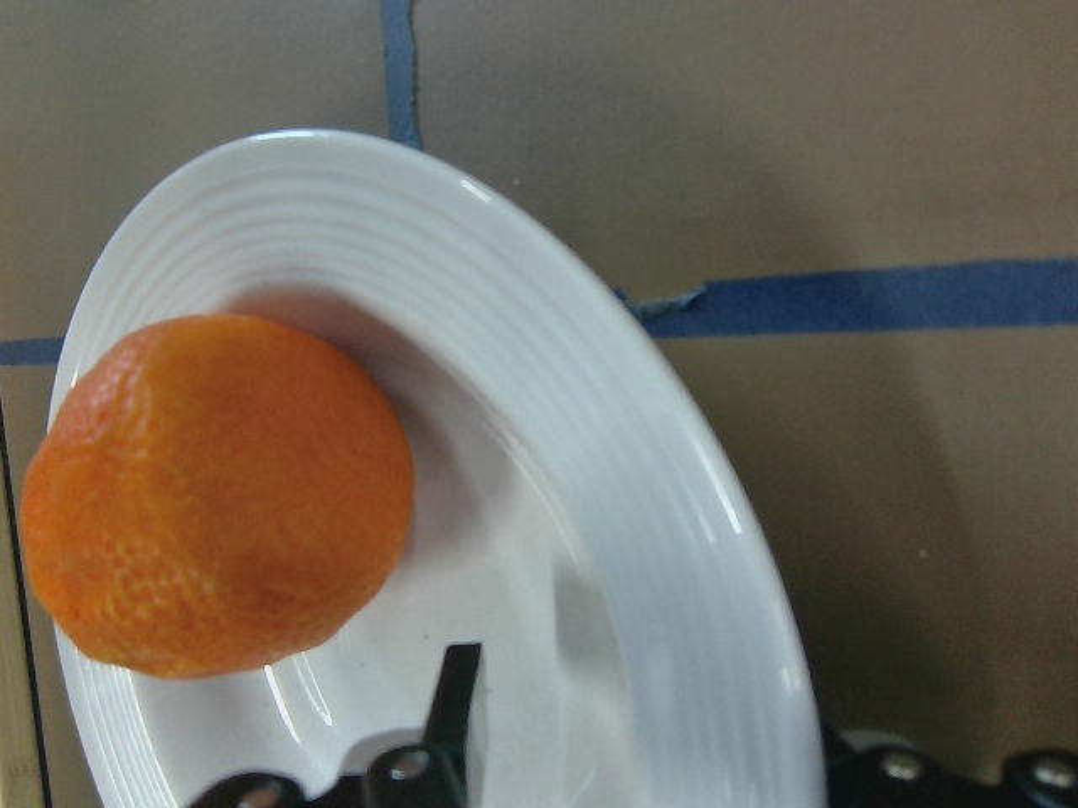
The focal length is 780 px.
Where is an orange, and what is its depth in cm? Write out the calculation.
Location: (214, 509)
Edges: (20, 512), (411, 476)
Span in the image = √((411 − 20)² + (512 − 476)²) = 393 px
Physical span ≈ 7.3 cm
Depth = focal length × physical span / span in the image = 780 × 7.3 / 393 = 14.5 cm
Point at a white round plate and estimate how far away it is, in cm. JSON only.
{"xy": [590, 542], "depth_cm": 12.7}
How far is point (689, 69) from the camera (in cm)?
13.7
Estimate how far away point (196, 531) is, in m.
0.132
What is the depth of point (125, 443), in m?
0.135
